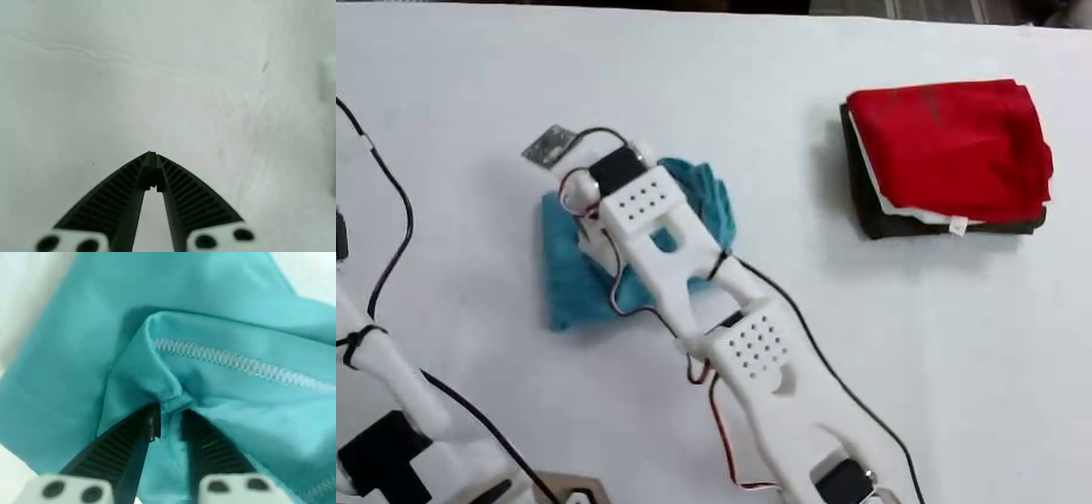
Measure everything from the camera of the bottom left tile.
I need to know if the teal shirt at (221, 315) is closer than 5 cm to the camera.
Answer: no
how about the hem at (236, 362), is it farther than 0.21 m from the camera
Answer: no
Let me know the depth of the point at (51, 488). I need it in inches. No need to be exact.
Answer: 3 in
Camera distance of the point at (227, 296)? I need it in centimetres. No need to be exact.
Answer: 10 cm
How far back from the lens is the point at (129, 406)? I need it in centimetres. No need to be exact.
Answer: 13 cm
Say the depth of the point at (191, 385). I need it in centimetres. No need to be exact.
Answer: 12 cm
